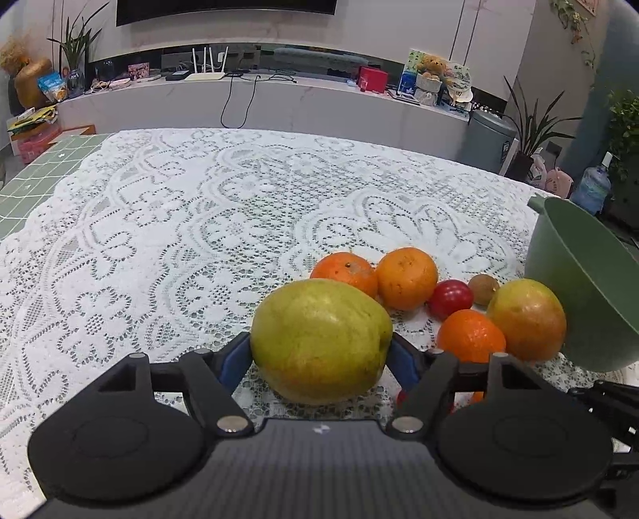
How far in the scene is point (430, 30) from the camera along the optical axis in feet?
3.879

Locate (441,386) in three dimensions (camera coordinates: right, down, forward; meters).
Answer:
(0.035, 0.035, 0.077)

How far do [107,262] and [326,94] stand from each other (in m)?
1.361

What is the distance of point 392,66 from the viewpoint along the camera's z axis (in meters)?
1.391

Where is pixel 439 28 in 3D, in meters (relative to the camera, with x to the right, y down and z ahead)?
(0.667, -1.337, 1.165)

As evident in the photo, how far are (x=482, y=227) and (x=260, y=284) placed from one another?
0.270 metres

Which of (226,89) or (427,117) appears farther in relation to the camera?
(427,117)

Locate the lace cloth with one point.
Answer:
(167, 208)

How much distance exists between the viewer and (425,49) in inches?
50.05

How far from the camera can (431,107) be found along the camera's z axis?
1366 mm

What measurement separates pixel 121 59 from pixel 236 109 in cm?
99.6

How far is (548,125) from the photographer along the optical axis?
1.365m

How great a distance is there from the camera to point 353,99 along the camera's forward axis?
128.2 cm

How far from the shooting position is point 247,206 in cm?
27.8

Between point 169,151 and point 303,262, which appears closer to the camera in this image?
point 303,262

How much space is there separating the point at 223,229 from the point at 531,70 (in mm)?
2149

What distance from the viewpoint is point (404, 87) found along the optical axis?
1.423 m

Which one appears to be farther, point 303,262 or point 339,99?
point 339,99
